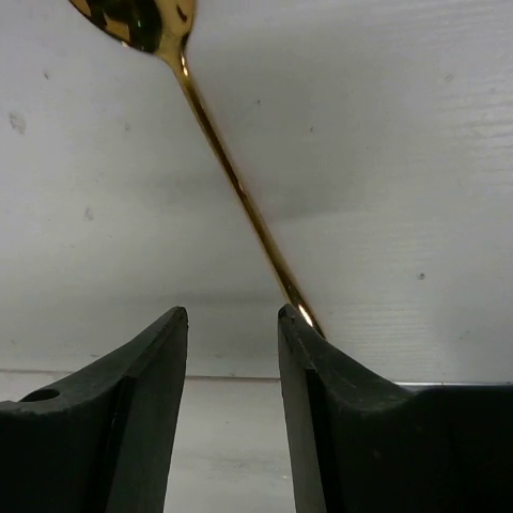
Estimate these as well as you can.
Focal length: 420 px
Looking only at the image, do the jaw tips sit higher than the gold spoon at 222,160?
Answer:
No
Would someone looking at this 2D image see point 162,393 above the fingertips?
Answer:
No
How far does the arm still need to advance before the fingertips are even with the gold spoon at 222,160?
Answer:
About 5 centimeters
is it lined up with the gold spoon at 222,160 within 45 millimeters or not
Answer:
Yes
